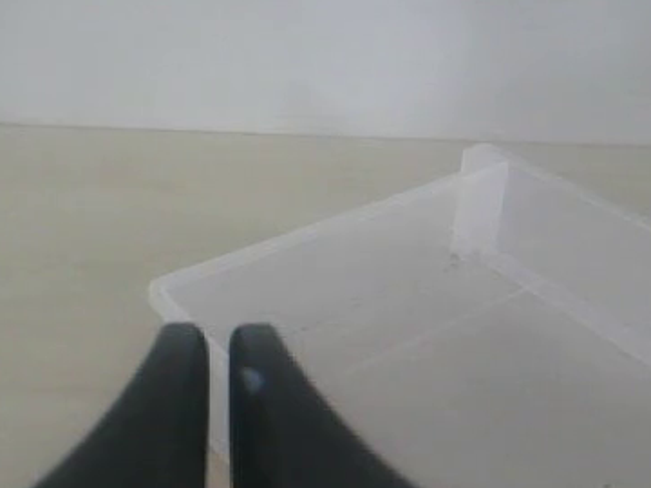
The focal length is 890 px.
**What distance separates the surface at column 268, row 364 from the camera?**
About 0.108 metres

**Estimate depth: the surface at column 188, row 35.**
About 0.648 metres

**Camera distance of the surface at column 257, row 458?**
About 0.085 metres

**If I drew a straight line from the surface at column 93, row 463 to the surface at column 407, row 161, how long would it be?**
About 0.603 metres

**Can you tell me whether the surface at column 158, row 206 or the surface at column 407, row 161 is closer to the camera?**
The surface at column 158, row 206

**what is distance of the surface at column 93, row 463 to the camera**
About 0.080 metres

